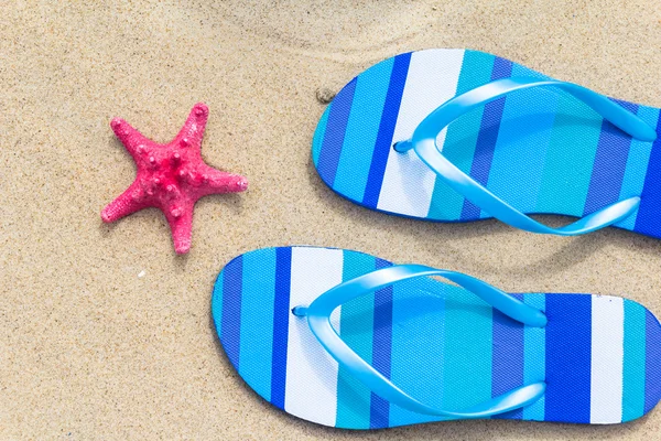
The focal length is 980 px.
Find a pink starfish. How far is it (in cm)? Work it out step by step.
Location: (171, 176)
Endpoints: (156, 207), (205, 105)
Span in the image = √((205 - 156)² + (207 - 105)²) = 113 px
Physical span ≈ 6.5 cm
Distance from the camera = focal length · physical span / span in the image = 980 · 6.5 / 113 = 56.4 cm
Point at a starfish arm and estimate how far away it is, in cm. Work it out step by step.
Location: (181, 225)
Endpoints: (180, 203), (183, 254)
Span in the image = √((183 - 180)² + (254 - 203)²) = 51 px
Physical span ≈ 2.9 cm
Distance from the camera = focal length · physical span / span in the image = 980 · 2.9 / 51 = 55.7 cm
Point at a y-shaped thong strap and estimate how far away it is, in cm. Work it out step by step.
Location: (489, 199)
Endpoints: (397, 143), (654, 139)
Span in the image = √((654 - 397)² + (143 - 139)²) = 257 px
Physical span ≈ 14.3 cm
Distance from the camera = focal length · physical span / span in the image = 980 · 14.3 / 257 = 54.5 cm
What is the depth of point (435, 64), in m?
0.583
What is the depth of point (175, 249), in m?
0.575
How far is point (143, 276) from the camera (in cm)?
58.4
